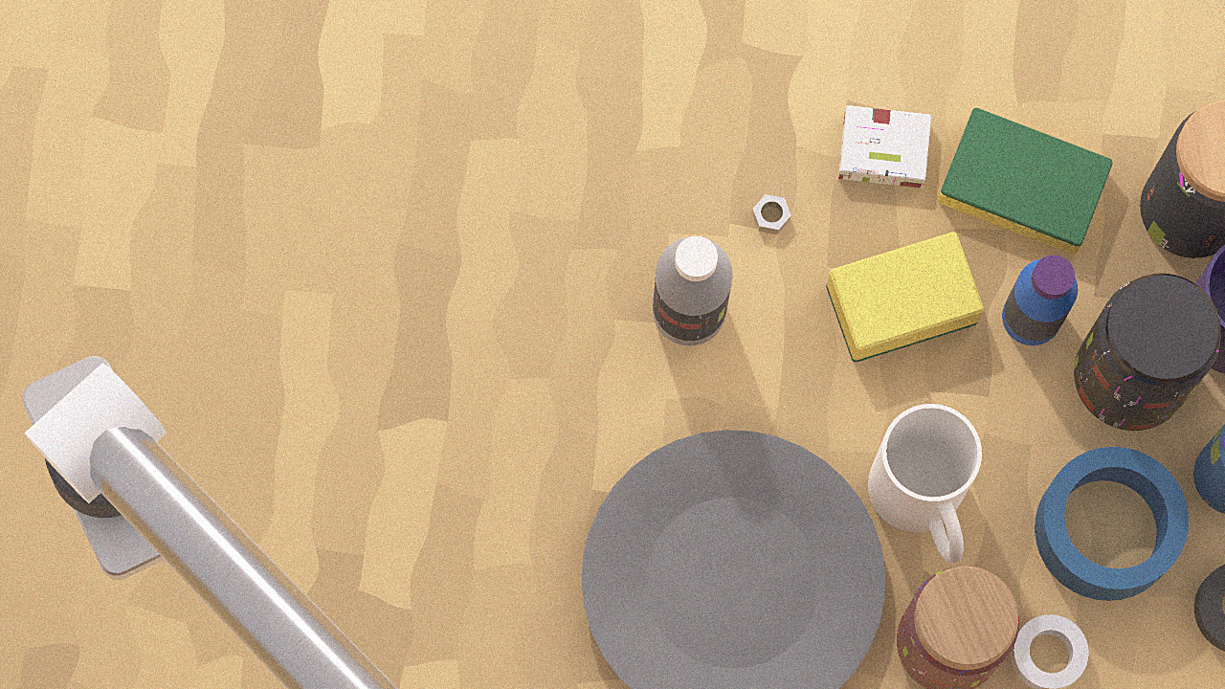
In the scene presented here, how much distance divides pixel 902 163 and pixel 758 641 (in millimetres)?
382

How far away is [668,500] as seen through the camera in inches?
93.22

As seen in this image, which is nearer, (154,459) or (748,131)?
(154,459)

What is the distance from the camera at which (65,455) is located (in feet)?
6.010

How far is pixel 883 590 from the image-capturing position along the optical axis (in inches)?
92.12

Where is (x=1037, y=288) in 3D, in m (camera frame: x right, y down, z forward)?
(0.308, -0.040, 2.304)

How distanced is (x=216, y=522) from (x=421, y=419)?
0.601m

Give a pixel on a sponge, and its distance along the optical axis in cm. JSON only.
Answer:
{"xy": [904, 297], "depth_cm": 237.7}

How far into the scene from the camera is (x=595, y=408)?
239.4cm

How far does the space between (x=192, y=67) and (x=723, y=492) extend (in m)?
0.526

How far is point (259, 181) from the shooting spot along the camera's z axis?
2.436 metres

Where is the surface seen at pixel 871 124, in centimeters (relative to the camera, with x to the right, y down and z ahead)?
(19.7, -16.7, 243.1)

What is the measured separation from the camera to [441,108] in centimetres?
245.2

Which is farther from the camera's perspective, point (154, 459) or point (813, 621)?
point (813, 621)

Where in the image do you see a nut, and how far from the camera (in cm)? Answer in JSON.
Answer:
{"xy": [776, 204], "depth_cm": 242.6}

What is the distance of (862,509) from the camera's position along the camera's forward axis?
2355 mm

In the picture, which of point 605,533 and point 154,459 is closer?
point 154,459

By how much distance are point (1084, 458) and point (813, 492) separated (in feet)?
0.658

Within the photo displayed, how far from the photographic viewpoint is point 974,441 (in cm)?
227.9
